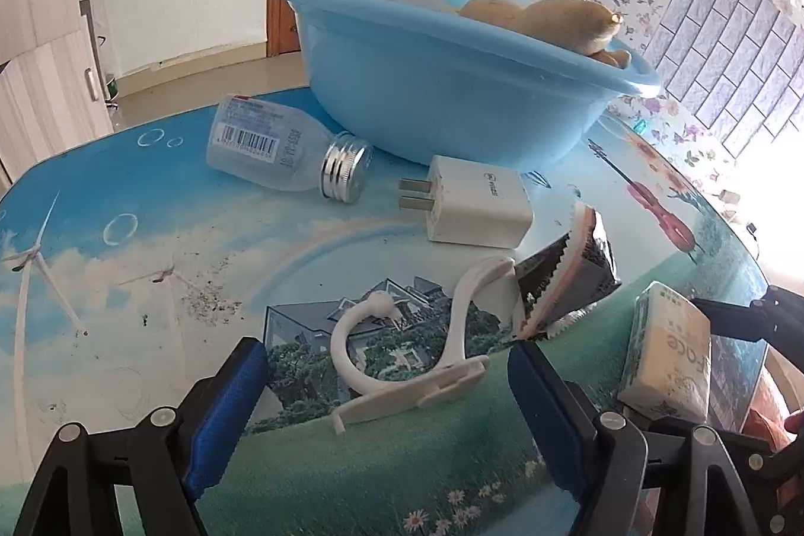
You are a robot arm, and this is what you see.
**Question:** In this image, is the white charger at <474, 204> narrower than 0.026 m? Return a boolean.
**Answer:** False

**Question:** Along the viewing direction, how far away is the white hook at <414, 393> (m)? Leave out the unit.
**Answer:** 0.109

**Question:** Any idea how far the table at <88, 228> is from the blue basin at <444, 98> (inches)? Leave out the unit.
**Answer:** 7.2

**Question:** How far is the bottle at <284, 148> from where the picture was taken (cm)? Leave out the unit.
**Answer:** 15.3

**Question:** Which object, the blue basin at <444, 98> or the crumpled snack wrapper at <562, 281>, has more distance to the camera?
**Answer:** blue basin

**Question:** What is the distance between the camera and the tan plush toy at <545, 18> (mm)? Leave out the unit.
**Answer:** 126

